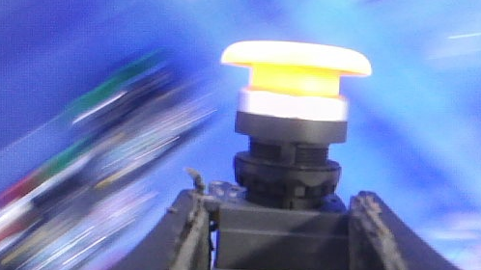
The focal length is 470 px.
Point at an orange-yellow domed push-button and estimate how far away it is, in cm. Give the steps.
Pixel: (292, 68)
Edges: (221, 62), (369, 74)
Size in the image = √((369 - 221)² + (74 - 62)²) = 148 px
Physical size ≈ 3.3 cm
Distance = focal length · physical size / size in the image = 470 · 3.3 / 148 = 10.5 cm
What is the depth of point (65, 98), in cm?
38.9
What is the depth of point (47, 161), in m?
0.372
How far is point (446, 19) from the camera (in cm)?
44.7
